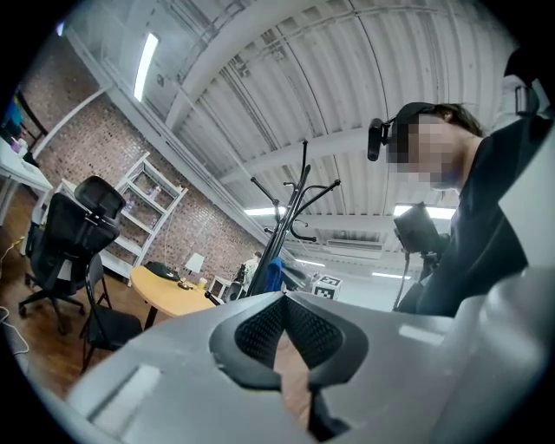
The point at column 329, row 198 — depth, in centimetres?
Depth: 245.6 cm.
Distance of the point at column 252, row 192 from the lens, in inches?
Around 124.5 in.
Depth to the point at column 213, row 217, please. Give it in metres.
Maybe 3.126 m.
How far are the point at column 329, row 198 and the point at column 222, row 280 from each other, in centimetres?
It comes to 319.9 cm.
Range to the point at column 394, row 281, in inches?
I'd say 140.7 in.
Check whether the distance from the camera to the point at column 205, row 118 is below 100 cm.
No.
